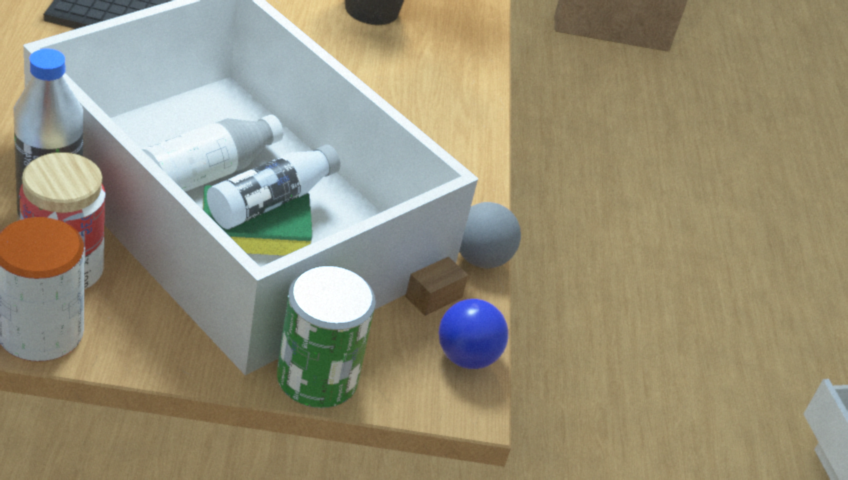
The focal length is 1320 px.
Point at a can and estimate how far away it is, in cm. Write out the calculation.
Location: (41, 288)
Endpoints: (41, 360), (42, 217)
Size in pixels = sqrt((42 - 41)^2 + (360 - 217)^2) = 143 px
Actual size: about 12.5 cm
Depth = focal length * actual size / size in pixels = 1320 * 12.5 / 143 = 115.4 cm
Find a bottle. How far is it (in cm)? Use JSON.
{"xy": [214, 150], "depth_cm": 132.8}
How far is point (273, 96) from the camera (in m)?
1.45
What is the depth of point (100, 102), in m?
1.39
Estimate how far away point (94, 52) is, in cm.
133.9
